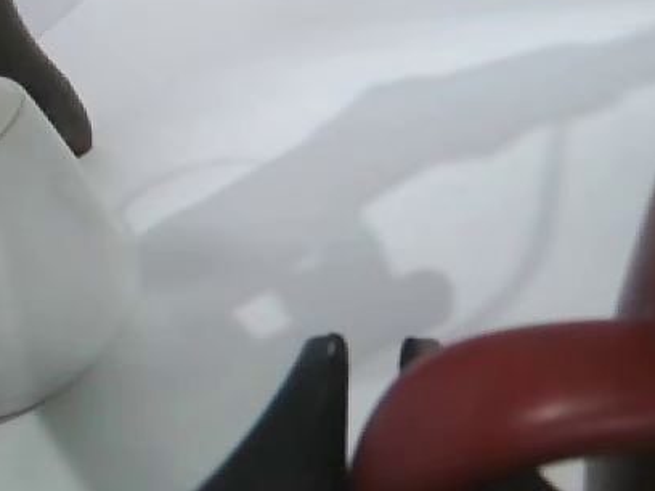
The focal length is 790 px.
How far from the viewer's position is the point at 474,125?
0.327 m

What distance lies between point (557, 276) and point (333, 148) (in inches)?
5.05

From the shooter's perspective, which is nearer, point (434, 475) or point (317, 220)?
point (434, 475)

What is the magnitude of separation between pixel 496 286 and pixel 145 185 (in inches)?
7.12

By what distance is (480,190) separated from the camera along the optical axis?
0.295 metres

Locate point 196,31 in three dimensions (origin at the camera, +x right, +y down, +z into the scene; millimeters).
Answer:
(-82, -134, 487)

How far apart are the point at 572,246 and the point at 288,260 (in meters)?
0.102

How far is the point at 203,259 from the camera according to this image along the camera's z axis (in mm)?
312

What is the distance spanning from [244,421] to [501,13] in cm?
25.5

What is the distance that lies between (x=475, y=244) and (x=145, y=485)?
5.13 inches

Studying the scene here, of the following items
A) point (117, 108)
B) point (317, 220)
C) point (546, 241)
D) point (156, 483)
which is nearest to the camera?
point (156, 483)

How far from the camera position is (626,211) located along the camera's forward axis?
265 mm

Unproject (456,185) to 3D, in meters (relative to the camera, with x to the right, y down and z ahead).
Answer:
(0.050, -0.023, 0.300)

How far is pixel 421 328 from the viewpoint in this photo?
9.94 inches

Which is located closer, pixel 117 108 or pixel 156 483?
pixel 156 483

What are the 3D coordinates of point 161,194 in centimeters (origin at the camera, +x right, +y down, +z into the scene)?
(-7.4, -2.3, 35.5)

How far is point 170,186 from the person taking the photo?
1.178 ft

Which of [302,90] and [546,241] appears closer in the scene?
[546,241]

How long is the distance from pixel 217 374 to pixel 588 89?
0.190m

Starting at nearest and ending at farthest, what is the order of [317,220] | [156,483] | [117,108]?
[156,483] < [317,220] < [117,108]

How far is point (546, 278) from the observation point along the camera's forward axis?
0.830ft

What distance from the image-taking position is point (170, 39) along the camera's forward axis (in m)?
0.489

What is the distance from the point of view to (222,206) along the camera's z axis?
336 mm
